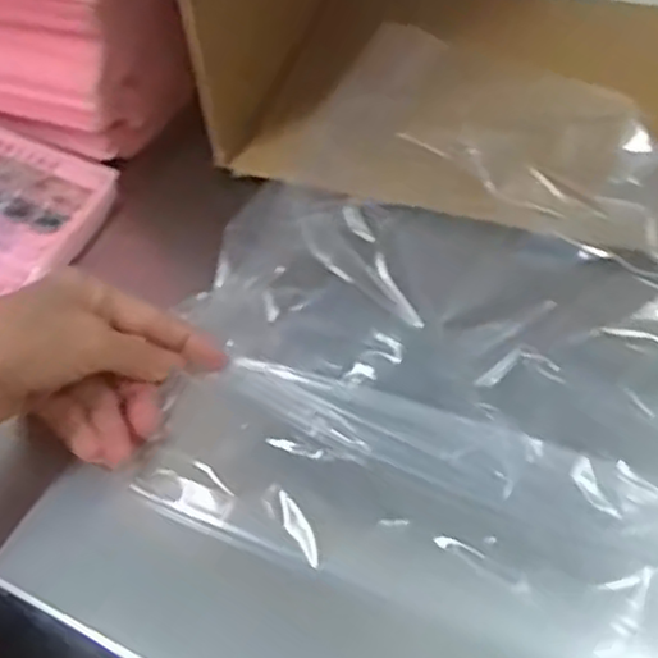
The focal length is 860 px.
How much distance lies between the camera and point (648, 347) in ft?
1.369

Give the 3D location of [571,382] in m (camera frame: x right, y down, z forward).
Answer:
(0.117, 0.026, 0.418)

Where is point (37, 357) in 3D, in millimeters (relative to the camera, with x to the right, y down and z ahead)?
(-130, 13, 386)

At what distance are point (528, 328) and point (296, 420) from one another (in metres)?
0.125

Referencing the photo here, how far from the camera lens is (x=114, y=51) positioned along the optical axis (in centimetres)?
49.4

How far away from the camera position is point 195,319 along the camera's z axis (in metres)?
0.466

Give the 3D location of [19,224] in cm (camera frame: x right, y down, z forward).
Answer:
(-17.9, -6.0, 49.9)

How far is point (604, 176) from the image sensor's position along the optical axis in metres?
0.485

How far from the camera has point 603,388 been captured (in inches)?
16.43

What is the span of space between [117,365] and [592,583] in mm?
239

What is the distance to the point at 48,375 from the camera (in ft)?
1.290

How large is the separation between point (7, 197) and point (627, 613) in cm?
40.7

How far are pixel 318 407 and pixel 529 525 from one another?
11.8 cm

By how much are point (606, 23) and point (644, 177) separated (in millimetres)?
190

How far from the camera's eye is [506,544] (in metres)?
0.395

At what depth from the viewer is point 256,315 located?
0.471 meters

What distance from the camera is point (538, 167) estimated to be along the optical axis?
49.6cm
